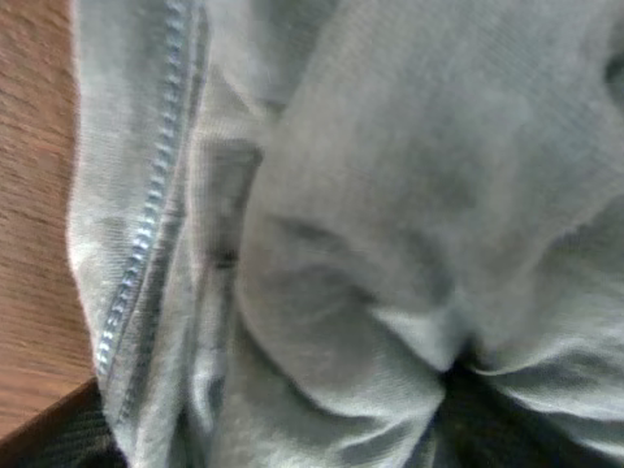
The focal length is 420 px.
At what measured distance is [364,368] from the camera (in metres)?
0.08

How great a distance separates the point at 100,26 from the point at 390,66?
45mm

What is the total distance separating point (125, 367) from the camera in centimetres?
7.7

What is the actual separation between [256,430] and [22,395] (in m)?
0.06

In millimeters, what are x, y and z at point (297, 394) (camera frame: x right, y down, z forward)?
(-3, 30, 78)

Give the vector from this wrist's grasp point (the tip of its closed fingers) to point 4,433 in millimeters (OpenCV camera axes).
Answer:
(-70, 15, 4)

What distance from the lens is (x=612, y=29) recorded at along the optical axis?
0.07 m

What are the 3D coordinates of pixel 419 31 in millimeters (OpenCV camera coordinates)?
(16, -30, 64)

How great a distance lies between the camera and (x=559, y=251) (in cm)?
8.3

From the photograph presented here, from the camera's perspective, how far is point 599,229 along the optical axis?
83 millimetres

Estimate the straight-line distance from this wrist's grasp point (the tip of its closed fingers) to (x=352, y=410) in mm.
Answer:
21

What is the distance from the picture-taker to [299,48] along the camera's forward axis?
0.06 metres

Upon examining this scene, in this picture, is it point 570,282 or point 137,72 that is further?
point 570,282

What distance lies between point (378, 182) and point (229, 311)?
3.5cm

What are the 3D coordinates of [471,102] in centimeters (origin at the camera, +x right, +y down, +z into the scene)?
(2.6, -2.1, 6.9)

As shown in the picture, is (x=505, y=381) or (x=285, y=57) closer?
(x=285, y=57)

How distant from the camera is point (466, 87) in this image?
68 mm

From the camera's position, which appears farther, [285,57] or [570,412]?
[570,412]

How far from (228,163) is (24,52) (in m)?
0.04

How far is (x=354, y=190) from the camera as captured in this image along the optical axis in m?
0.07

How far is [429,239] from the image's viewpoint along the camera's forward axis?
0.07 meters

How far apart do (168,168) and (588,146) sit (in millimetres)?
72

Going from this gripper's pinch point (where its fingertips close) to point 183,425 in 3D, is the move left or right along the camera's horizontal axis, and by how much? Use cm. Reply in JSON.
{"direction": "left", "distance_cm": 1.9}

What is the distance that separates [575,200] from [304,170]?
0.05 m
